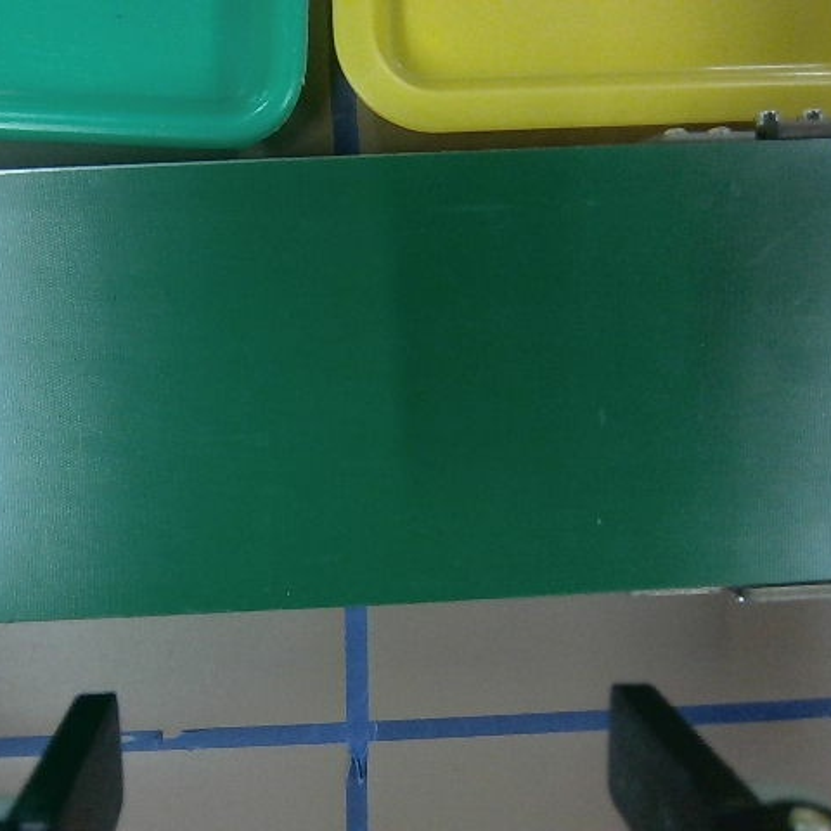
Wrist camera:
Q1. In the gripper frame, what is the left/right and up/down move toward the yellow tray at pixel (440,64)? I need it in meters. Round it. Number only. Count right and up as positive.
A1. [0.04, 0.18]

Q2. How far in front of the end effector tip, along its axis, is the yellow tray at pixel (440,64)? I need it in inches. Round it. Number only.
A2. 7

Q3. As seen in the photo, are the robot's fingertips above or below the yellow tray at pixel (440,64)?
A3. below

